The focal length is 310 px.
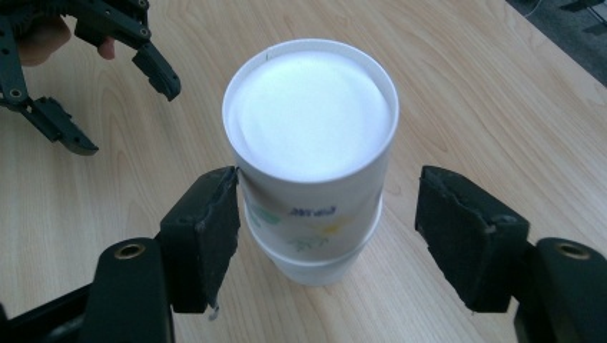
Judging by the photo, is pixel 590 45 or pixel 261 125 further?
pixel 590 45

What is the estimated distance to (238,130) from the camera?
0.111m

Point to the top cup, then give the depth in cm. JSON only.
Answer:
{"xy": [309, 135], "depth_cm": 11.2}

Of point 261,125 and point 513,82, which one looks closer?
point 261,125

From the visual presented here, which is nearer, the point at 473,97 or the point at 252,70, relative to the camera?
the point at 252,70

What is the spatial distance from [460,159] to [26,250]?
396 millimetres

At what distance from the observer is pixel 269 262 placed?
10.11 inches

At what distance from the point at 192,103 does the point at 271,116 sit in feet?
0.799

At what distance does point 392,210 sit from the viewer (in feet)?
0.886

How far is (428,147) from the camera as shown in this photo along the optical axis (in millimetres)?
294

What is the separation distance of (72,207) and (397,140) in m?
0.310

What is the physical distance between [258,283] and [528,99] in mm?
317

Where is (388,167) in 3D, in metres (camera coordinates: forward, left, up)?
(0.287, -0.079, 0.003)

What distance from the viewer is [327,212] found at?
11.6cm

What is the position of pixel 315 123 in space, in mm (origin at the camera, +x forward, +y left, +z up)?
(114, -5, 17)

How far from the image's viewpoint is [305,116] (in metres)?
0.115

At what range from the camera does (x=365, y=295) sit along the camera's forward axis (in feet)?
0.796

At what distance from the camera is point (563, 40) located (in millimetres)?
1166
